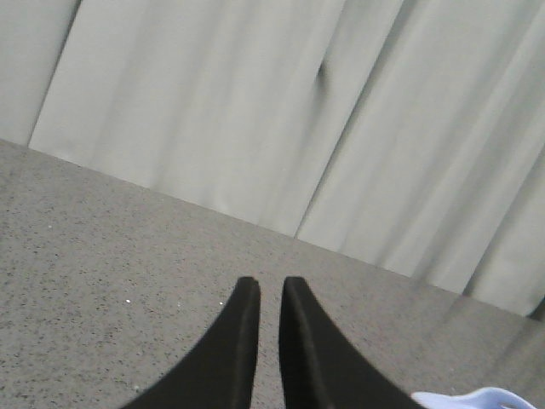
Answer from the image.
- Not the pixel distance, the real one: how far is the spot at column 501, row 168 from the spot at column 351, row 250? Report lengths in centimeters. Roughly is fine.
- About 31 centimetres apart.
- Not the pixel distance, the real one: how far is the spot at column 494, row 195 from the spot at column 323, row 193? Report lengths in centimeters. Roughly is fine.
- About 33 centimetres apart.
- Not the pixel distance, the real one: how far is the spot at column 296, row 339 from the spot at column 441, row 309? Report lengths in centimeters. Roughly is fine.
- About 73 centimetres apart.
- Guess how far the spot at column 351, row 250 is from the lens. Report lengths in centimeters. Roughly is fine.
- It's about 79 centimetres away.
